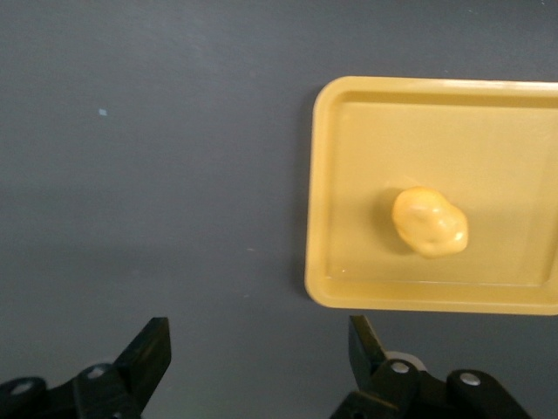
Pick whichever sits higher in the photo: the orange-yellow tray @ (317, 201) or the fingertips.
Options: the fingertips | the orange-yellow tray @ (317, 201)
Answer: the orange-yellow tray @ (317, 201)
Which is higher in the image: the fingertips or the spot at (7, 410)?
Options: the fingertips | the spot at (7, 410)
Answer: the fingertips
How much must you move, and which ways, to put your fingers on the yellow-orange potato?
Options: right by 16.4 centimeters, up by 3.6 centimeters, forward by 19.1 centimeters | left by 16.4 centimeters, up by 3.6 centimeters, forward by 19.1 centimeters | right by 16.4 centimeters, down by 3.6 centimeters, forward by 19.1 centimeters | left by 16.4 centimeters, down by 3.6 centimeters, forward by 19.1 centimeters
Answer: right by 16.4 centimeters, up by 3.6 centimeters, forward by 19.1 centimeters
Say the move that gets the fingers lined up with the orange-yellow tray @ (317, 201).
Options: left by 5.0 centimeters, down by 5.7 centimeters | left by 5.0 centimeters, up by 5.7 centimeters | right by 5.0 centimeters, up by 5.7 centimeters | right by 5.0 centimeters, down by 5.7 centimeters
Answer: right by 5.0 centimeters, up by 5.7 centimeters
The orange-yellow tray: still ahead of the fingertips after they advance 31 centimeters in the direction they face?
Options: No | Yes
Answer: No
